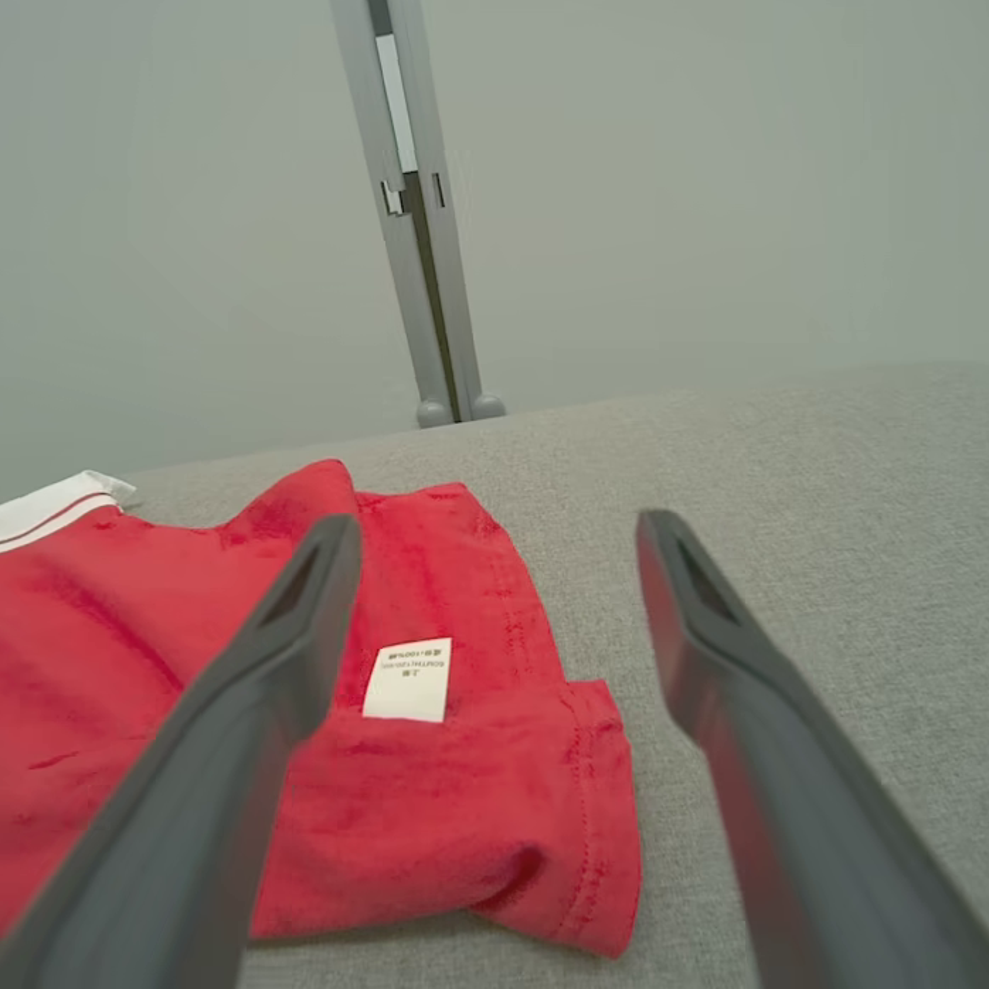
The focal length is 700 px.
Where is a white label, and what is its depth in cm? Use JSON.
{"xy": [407, 689], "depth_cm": 23.0}
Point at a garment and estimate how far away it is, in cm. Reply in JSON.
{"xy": [48, 618], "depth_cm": 33.3}
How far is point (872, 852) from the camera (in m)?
0.06
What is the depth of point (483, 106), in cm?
72.5
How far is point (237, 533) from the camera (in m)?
0.37
